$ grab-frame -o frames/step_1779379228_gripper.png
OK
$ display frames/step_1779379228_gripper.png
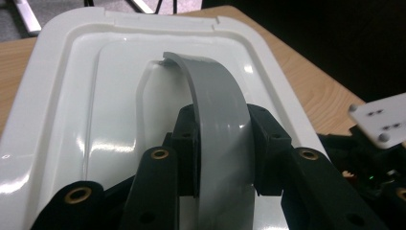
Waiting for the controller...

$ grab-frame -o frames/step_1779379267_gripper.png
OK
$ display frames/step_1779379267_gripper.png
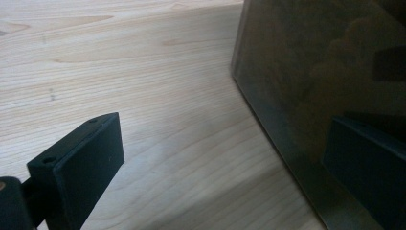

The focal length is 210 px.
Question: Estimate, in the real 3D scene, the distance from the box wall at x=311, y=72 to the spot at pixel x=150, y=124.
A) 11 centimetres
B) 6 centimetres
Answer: A

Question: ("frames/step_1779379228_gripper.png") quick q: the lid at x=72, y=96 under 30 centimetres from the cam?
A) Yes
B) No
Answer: A

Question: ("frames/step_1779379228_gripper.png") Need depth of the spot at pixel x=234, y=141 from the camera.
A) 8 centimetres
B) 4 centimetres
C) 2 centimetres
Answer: A

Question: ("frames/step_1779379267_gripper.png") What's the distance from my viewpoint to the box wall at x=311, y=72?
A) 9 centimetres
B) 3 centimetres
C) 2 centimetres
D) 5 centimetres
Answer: A

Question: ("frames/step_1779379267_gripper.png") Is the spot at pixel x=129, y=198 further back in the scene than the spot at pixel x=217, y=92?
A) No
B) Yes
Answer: A

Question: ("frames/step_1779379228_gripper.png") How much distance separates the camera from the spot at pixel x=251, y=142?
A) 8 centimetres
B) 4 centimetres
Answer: A

